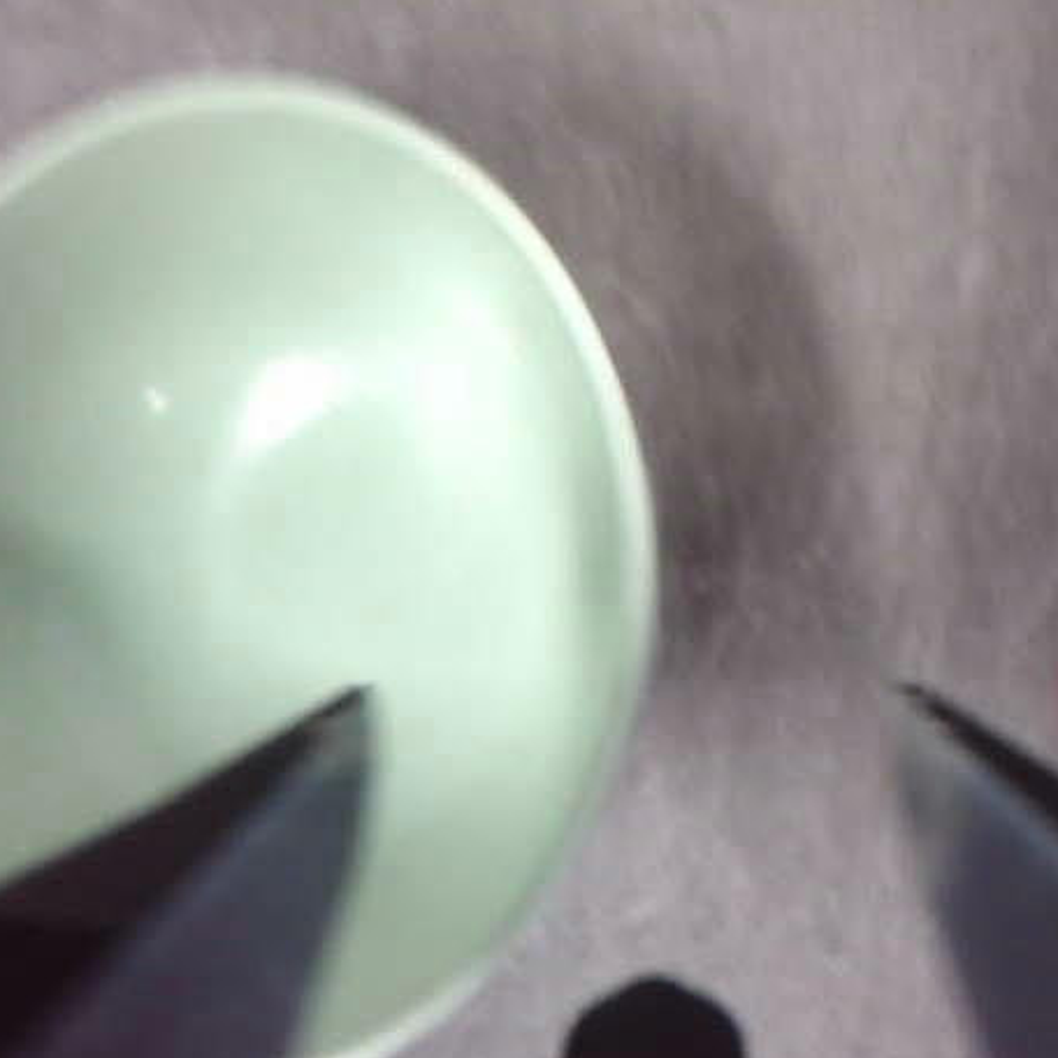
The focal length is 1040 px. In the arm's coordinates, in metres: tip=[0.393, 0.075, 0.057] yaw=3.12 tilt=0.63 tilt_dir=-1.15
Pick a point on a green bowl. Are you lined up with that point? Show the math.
Green bowl: pixel (256, 421)
Spot straight below the gripper: (637, 711)
Gap right in the picture ~ -0.085 m
Gap up in the picture ~ 0.053 m
Picture right, in the arm's axes = (cos(yaw), sin(yaw)) = (cos(3.12), sin(3.12)) = (-1.000, 0.022)
Picture up, in the arm's axes = (-sin(yaw), cos(yaw)) = (-0.022, -1.000)
Move = gap right * picture right + gap up * picture up = -0.085 * (-1.000, 0.022) + 0.053 * (-0.022, -1.000) = (0.084, -0.055) m
Target = tip + move = (0.393, 0.075) + (0.084, -0.055) = (0.477, 0.020) m
Length of the move = sqrt(0.084**2 + (-0.055)**2) = 0.100 m
Lined up (within 0.02 m)? 0.100 >= 0.02, so no
